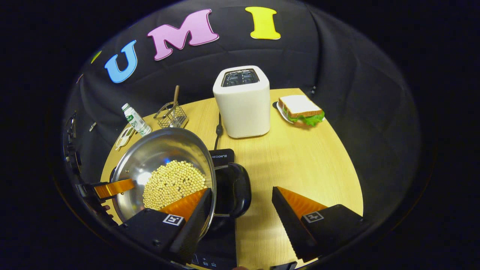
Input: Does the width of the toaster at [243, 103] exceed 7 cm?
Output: Yes.
